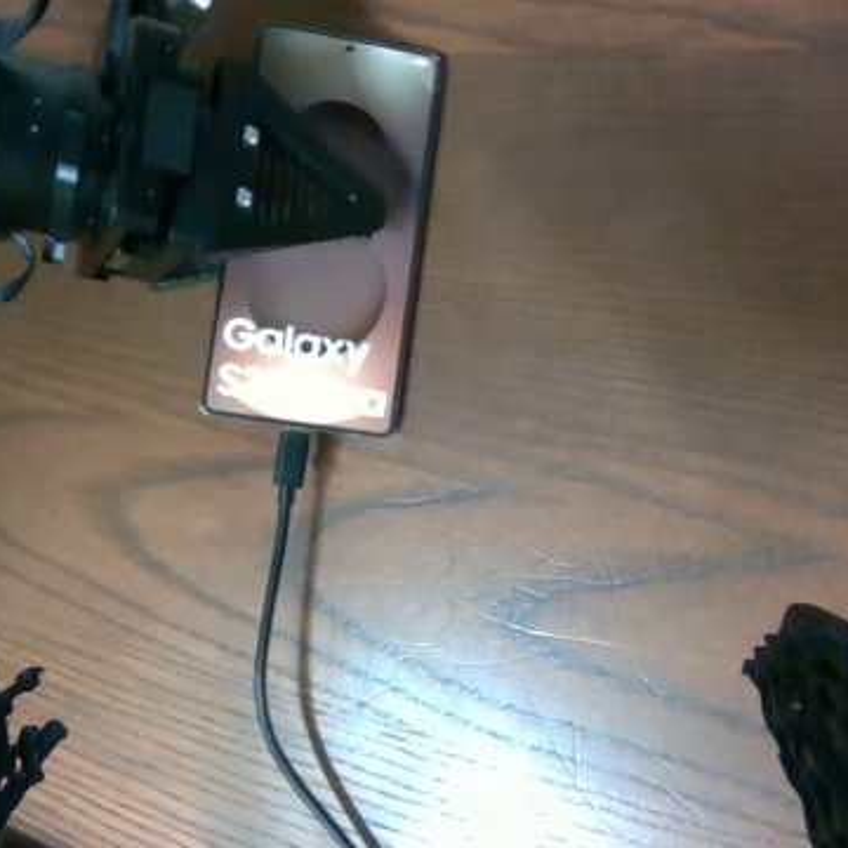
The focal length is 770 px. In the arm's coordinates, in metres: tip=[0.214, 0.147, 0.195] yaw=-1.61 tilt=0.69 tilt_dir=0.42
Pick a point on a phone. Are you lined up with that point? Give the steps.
Phone: at (314, 297)
Spot straight below the gripper: (549, 605)
Offset right in the image ≈ -0.088 m
Offset up in the image ≈ 0.123 m
Image right, in the arm's axes = (cos(yaw), sin(yaw)) = (cos(-1.61), sin(-1.61)) = (-0.039, -0.999)
Image up, in the arm's axes = (-sin(yaw), cos(yaw)) = (0.999, -0.039)
Move = offset right * image right + offset up * image up = -0.088 * (-0.039, -0.999) + 0.123 * (0.999, -0.039) = (0.126, 0.083) m
Goal = tip + move = (0.214, 0.147) + (0.126, 0.083) = (0.340, 0.230) m
Distance to move = sqrt(0.126^2 + 0.083^2) = 0.151 m
Lined up (within 0.02 m)? 0.151 >= 0.02, so no
